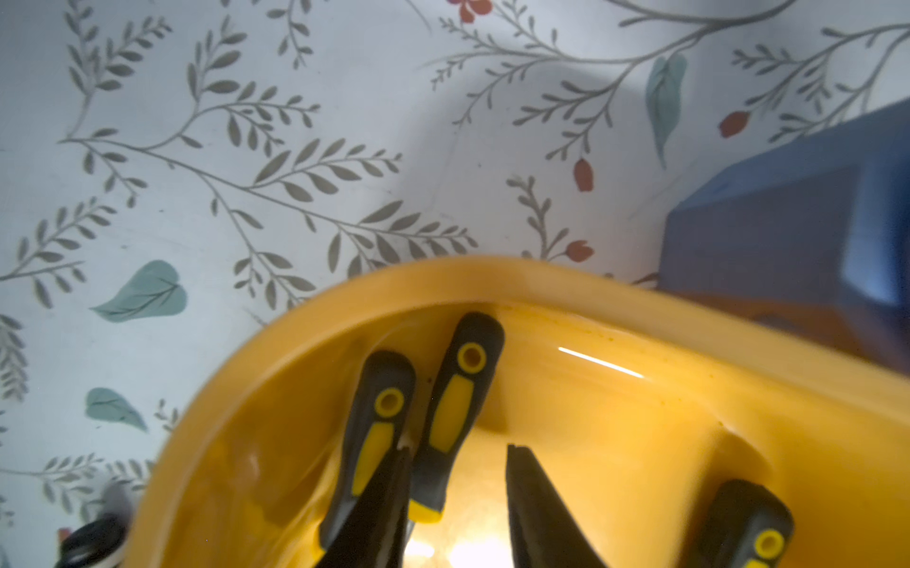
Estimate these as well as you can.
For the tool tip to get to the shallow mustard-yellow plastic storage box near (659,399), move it 6.8 cm to the right, 0.8 cm up and 1.6 cm forward.
